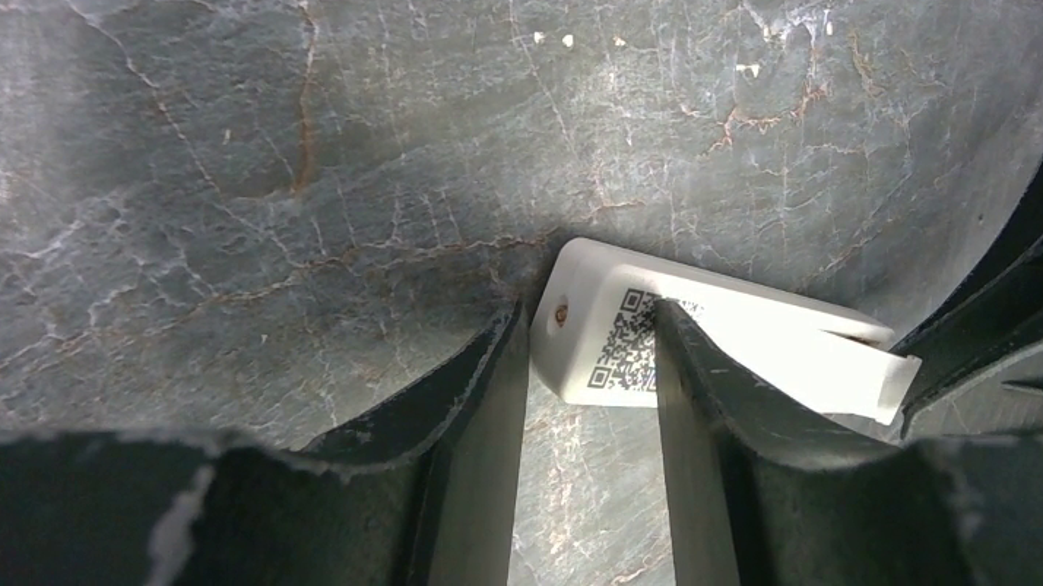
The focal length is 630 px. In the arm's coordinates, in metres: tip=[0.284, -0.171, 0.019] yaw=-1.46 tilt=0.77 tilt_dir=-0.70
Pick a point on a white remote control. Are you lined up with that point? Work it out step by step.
White remote control: at (792, 336)
Where the gripper would land if lowered vertically: (590, 316)
Offset right in the image: about 0.065 m
Offset up in the image: about -0.023 m
Image right, in the arm's axes = (cos(yaw), sin(yaw)) = (cos(-1.46), sin(-1.46)) = (0.111, -0.994)
Image up, in the arm's axes = (-sin(yaw), cos(yaw)) = (0.994, 0.111)
Move = offset right * image right + offset up * image up = 0.065 * (0.111, -0.994) + (-0.023) * (0.994, 0.111) = (-0.016, -0.067) m
Target = tip + move = (0.284, -0.171) + (-0.016, -0.067) = (0.268, -0.238) m
Distance to move = sqrt((-0.016)^2 + (-0.067)^2) = 0.069 m
Lined up (within 0.02 m)? 0.069 >= 0.02, so no
